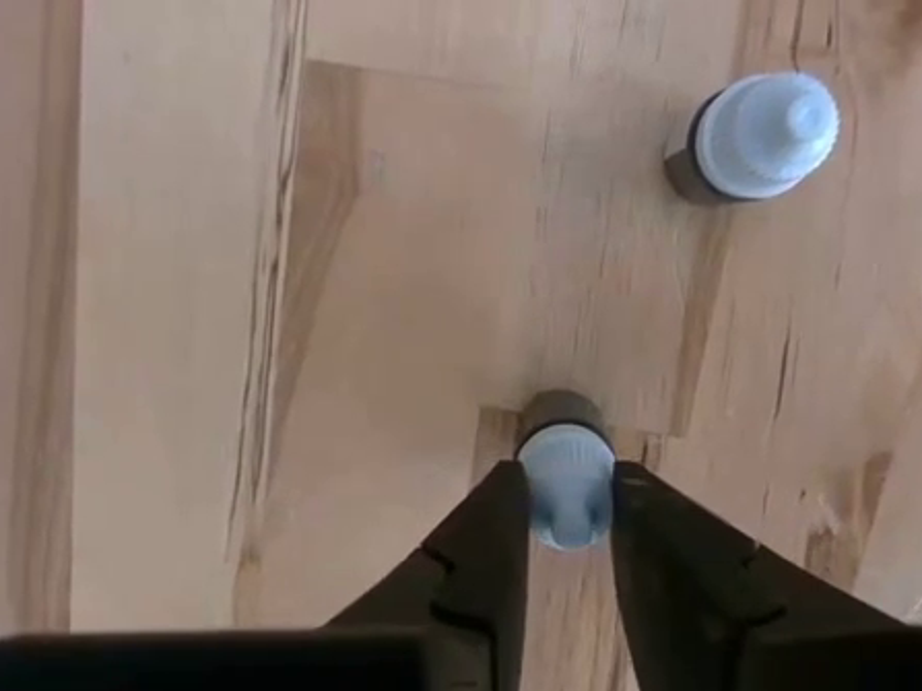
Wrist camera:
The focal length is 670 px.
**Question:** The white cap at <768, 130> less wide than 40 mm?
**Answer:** Yep.

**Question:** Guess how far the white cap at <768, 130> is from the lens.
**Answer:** 9.0 cm.

